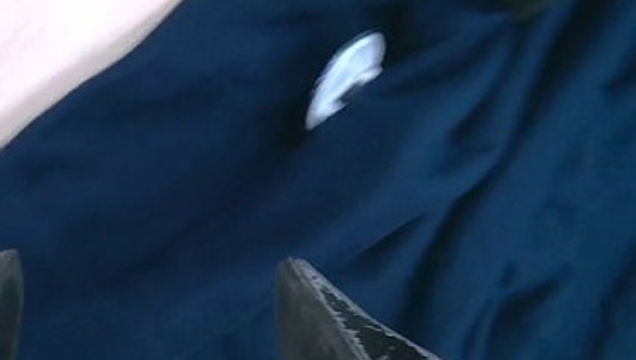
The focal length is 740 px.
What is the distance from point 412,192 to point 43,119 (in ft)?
0.436

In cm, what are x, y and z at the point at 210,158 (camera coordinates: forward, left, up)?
(27.2, 4.1, 0.8)

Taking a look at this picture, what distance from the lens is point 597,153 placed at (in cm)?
37.4

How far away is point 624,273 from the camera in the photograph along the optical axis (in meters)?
0.416

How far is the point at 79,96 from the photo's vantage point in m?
0.249

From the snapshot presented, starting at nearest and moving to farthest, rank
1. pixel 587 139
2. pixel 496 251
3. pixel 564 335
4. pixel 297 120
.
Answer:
1. pixel 297 120
2. pixel 496 251
3. pixel 587 139
4. pixel 564 335

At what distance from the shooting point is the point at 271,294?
0.277 meters

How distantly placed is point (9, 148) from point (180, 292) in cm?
8.0

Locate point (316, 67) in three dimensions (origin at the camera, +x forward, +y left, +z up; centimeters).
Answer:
(29.5, 0.2, 4.4)

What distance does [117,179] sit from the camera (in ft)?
0.838

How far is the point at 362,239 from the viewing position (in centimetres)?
27.7

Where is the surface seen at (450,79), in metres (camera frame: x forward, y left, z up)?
(0.288, -0.048, 0.038)

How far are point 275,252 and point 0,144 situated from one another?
10.5cm

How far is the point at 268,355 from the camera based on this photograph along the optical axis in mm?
290

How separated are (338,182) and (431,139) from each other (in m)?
0.038

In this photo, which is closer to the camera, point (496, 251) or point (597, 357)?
point (496, 251)

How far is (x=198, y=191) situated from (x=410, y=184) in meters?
0.076

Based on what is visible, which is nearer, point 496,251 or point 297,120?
point 297,120

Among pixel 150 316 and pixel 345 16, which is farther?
pixel 345 16

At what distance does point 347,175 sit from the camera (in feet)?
0.896

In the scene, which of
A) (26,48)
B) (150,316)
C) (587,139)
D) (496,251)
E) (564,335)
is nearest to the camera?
(26,48)

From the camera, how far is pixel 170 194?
0.264 m

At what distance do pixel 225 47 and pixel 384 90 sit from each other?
61 millimetres
